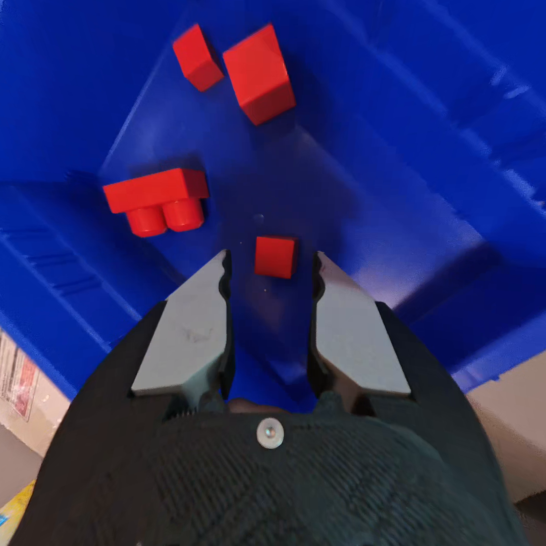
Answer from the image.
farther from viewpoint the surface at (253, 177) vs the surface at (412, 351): the surface at (253, 177)
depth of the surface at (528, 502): 176 millimeters
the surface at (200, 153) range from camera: 173 millimeters
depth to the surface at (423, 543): 37 millimeters
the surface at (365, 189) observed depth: 152 millimeters
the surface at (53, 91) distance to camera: 139 millimeters
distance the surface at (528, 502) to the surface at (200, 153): 367 millimeters
